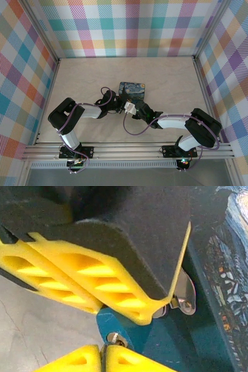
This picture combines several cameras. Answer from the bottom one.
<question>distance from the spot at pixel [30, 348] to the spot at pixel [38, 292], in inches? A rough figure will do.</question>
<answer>roughly 2 in</answer>
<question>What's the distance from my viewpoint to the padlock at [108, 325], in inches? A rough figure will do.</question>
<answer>It's 4 in away.</answer>
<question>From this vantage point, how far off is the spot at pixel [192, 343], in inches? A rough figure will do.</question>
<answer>Depth: 5 in.</answer>
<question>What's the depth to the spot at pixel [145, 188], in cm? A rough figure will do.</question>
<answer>Somewhere near 6 cm.</answer>
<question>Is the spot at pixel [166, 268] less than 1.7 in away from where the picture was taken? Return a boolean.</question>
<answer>false</answer>
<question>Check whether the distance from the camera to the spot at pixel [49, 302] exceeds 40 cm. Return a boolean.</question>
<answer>false</answer>
